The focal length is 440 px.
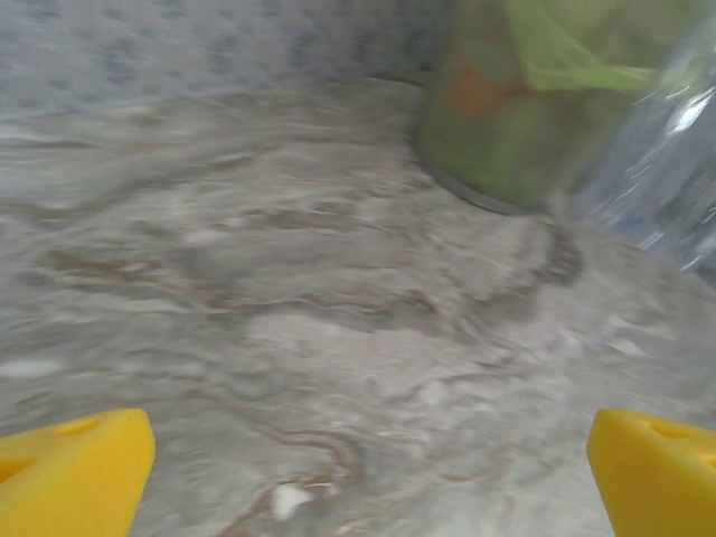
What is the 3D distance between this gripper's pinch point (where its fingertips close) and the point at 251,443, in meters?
0.211

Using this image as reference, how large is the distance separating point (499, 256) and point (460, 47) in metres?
0.220

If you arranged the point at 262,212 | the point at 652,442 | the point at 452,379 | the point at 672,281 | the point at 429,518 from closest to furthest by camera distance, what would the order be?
the point at 652,442, the point at 429,518, the point at 452,379, the point at 262,212, the point at 672,281

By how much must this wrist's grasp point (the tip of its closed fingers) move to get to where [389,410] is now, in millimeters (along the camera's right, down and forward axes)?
(18, 67, 226)

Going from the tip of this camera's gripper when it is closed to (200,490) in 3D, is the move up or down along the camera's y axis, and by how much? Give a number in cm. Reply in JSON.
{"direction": "down", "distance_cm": 9.3}

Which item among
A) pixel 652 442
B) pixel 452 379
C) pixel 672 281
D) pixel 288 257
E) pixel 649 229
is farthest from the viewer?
pixel 649 229

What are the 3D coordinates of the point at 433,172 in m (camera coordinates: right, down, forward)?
(0.084, -0.116, 0.529)

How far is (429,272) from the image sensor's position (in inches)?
16.72

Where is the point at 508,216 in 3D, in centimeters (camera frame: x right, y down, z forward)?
(17.5, -6.4, 53.0)

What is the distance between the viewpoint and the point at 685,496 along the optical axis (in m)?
0.067

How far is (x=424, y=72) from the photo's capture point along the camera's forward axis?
0.742m

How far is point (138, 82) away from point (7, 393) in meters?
0.351

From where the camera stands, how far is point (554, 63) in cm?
36.6

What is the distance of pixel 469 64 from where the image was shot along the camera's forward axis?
0.440m

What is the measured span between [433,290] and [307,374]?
152mm

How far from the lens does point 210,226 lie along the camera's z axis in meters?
0.382

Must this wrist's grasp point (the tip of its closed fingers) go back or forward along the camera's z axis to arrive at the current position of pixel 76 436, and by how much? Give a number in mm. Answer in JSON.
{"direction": "back", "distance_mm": 18}

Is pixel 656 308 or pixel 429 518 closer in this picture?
pixel 429 518

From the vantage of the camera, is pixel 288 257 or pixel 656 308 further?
pixel 656 308

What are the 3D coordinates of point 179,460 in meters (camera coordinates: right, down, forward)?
(-0.109, 0.113, 0.258)

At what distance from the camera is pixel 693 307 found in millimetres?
519

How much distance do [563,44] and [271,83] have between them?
1.211ft

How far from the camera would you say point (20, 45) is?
38.1 centimetres

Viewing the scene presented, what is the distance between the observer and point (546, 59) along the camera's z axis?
367 millimetres

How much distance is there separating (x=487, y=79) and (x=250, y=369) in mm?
349

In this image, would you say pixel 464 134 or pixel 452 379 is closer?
pixel 452 379

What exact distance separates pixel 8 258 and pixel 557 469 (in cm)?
42.8
